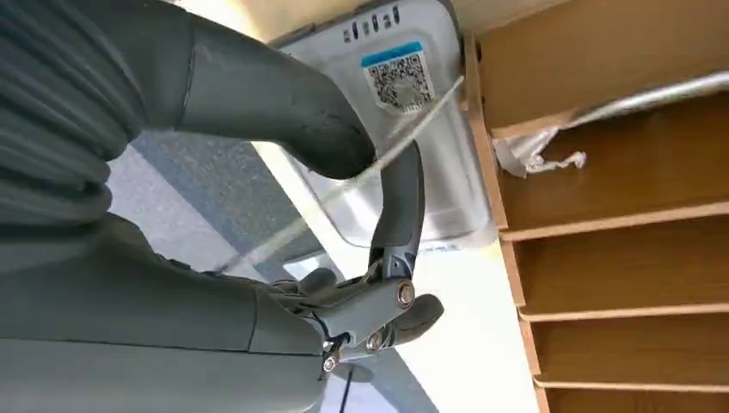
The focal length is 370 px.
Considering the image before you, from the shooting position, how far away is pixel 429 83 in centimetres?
13.5

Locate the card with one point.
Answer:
[370,172]

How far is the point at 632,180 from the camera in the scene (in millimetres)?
100

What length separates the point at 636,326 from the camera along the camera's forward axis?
0.387 feet

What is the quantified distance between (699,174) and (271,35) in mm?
162

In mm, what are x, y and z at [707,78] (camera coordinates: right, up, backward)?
(73, 28, -79)

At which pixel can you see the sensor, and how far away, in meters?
[387,129], 0.151 meters

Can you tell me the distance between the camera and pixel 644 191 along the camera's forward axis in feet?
0.314

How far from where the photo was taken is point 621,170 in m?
0.104

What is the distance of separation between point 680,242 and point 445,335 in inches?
8.99

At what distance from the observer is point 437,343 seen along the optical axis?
1.062 ft

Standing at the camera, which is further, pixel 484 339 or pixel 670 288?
pixel 484 339

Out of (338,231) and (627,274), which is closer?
(627,274)

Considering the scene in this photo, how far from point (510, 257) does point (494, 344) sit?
23.3 cm

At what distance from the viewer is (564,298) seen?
109 millimetres

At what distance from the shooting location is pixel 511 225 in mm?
106

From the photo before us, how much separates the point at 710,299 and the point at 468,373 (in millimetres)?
291

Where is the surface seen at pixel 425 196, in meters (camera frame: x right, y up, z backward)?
(0.028, 0.006, -0.173)
